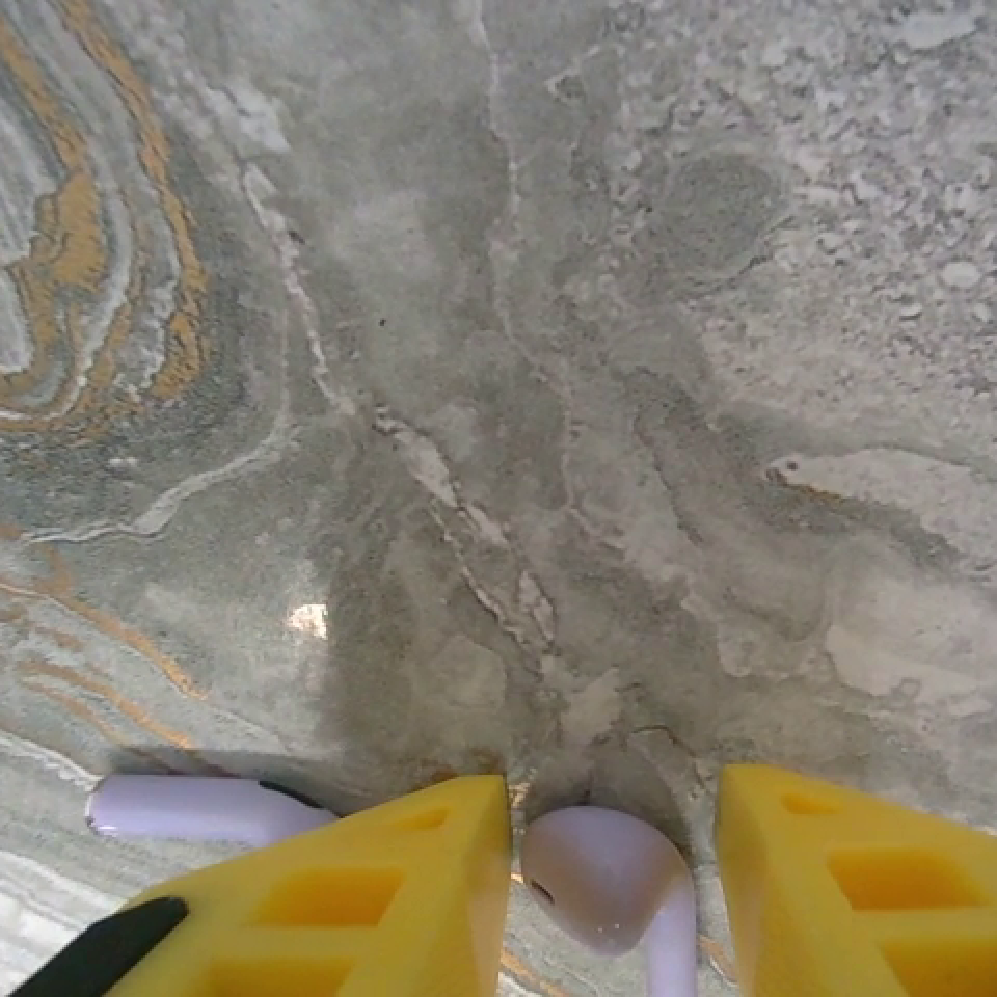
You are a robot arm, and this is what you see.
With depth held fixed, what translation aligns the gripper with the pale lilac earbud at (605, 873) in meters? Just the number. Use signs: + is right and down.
-0.001, 0.000
